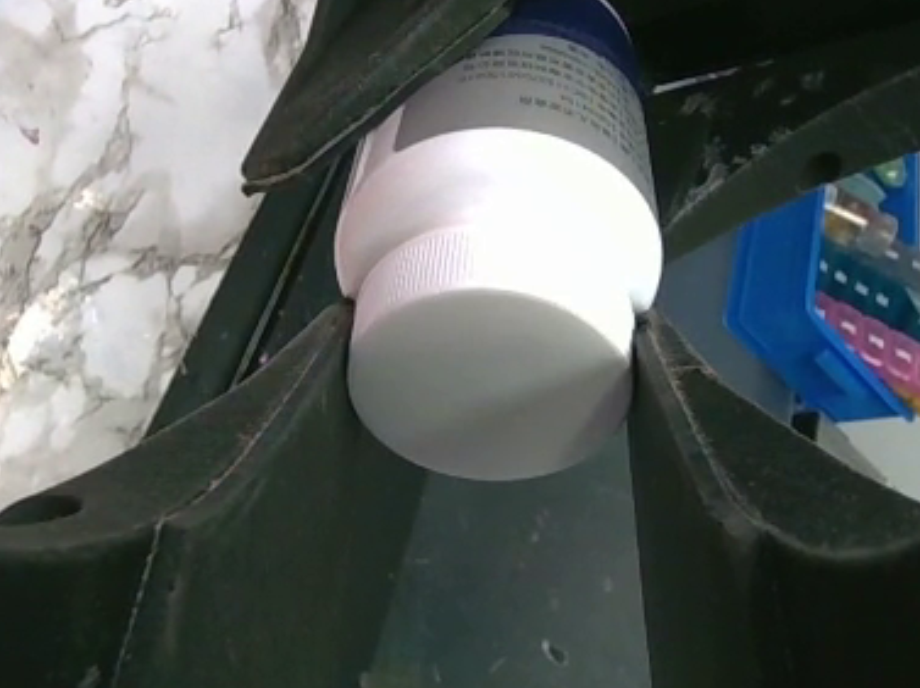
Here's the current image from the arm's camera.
### narrower than 80 mm, the white cap at pixel (491,333)?
A) Yes B) No
A

### How wide is the pill bottle at pixel (496,230), for grasping purposes?
A) 78 mm B) 46 mm
B

